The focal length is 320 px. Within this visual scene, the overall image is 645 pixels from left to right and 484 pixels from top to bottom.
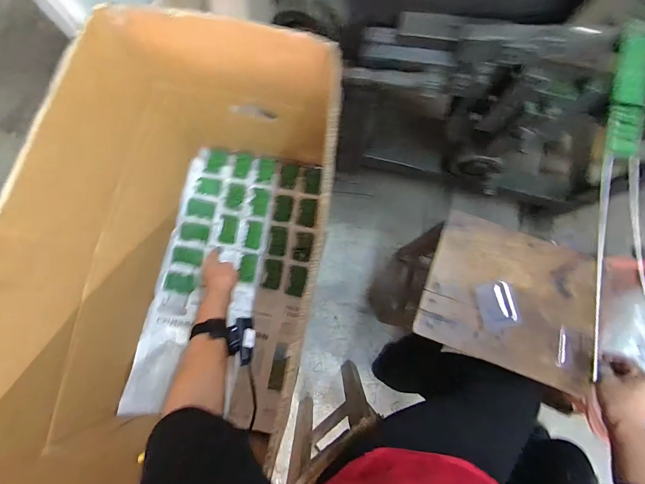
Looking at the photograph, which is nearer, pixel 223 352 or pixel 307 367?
pixel 223 352

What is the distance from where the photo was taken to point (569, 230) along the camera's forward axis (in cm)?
111.1

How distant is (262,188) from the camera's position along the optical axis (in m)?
0.76

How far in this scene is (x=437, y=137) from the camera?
0.93 metres

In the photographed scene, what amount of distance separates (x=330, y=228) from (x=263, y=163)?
39.2 cm

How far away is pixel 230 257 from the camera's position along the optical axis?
711 millimetres

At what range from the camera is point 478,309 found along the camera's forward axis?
2.013 ft

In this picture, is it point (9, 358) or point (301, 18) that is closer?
point (9, 358)

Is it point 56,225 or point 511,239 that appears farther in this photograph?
point 511,239

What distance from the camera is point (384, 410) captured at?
3.394ft

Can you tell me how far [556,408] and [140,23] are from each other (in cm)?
125.5

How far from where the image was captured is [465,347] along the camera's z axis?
2.017ft

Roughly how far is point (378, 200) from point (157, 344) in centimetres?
77.0

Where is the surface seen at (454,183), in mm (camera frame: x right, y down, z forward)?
(478, -213, 1174)

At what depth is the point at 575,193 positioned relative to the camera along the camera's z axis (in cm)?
104.0

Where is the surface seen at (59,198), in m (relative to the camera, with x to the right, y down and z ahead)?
(-0.353, -0.058, 0.435)

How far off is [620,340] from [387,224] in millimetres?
662

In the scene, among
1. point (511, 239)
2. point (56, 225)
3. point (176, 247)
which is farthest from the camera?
point (176, 247)

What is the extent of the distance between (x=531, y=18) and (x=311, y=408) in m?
1.05

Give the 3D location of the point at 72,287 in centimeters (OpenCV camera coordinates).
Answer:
(-37.0, 6.7, 48.0)

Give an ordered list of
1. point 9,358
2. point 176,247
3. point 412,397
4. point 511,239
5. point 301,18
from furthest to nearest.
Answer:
point 412,397 → point 176,247 → point 511,239 → point 301,18 → point 9,358

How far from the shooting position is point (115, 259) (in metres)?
0.56

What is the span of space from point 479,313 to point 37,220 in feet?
2.32
